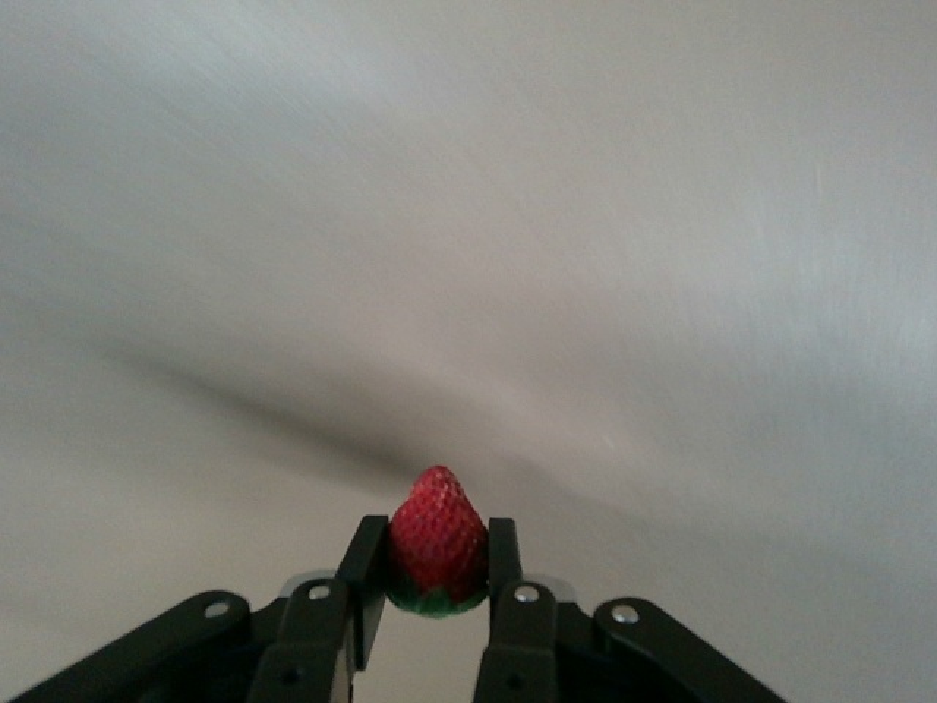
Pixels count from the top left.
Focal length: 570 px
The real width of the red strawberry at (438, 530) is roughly three centimetres.
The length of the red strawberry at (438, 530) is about four centimetres.
